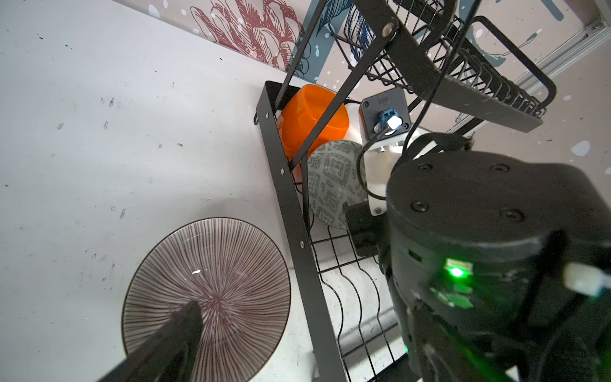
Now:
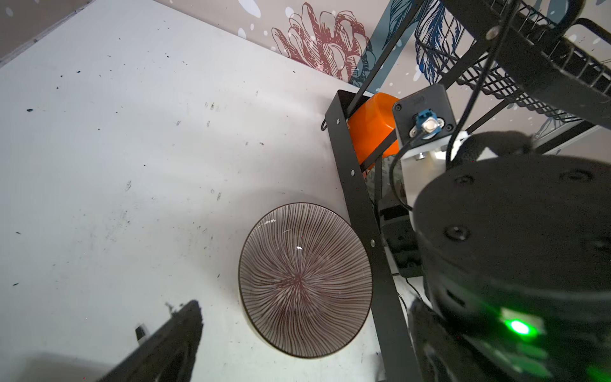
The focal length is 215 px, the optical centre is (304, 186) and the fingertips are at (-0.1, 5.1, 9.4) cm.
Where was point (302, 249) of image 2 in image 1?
[221, 266]
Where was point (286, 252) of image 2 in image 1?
[202, 272]
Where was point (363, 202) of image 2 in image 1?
[292, 204]
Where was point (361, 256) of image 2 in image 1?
[280, 268]
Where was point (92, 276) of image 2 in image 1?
out of view
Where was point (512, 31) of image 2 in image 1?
[402, 29]
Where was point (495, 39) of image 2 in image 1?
[389, 36]
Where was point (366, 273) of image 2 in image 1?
[285, 286]
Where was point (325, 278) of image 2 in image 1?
[248, 294]
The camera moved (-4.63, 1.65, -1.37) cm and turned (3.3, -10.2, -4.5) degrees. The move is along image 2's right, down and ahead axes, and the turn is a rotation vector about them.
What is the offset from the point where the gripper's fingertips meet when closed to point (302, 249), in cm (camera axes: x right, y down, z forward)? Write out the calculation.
Match in image 1: (221, 266)
Lens distortion: small
Without the rotation = (221, 266) rotated by (-3.3, 10.2, 4.5) degrees = (255, 271)
Parallax in x = 255 - 302 = -47 px
Pixels from centre = 255 - 304 = -49 px
Depth = (focal length * move right - pixels from centre * move ahead) / parallax = (215 * (-4.63) - (-49) * (-1.37)) / (-47) = (-995.45 - 67.13) / (-47) = -1062.58 / (-47) = 22.6 cm
Right of the camera ~ -0.2 cm
Down from the camera ~ 6.2 cm
Offset = (right, down, depth) - fingertips = (-0.2, 6.2, 22.6) - (-0.1, 5.1, 9.4) = (-0.1, 1.1, 13.2) cm
Between the fingers? no
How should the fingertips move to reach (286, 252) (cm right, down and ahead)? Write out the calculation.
Match in image 1: (202, 272)
Lens distortion: small
Without the rotation = (202, 272) rotated by (-3.3, 10.2, 4.5) degrees = (237, 274)
Parallax in x = 237 - 286 = -49 px
Pixels from centre = 237 - 304 = -67 px
Depth = (focal length * move right - pixels from centre * move ahead) / parallax = (215 * (-4.63) - (-67) * (-1.37)) / (-49) = (-995.45 - 91.79) / (-49) = -1087.24 / (-49) = 22.2 cm
Right of the camera ~ -1.8 cm
Down from the camera ~ 6.3 cm
Offset = (right, down, depth) - fingertips = (-1.8, 6.3, 22.2) - (-0.1, 5.1, 9.4) = (-1.7, 1.2, 12.8) cm
Between the fingers? no
